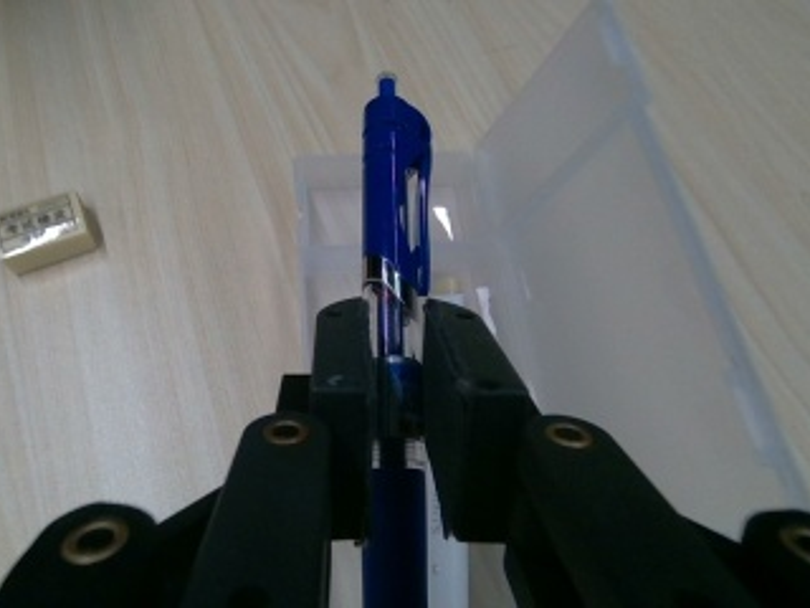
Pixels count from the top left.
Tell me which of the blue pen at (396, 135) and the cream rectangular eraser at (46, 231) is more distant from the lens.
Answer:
cream rectangular eraser
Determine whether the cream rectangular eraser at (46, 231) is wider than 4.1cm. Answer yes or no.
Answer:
no
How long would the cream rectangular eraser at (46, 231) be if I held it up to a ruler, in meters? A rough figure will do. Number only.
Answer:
0.03
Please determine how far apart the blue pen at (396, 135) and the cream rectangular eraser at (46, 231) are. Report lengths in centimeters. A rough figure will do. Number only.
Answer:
15
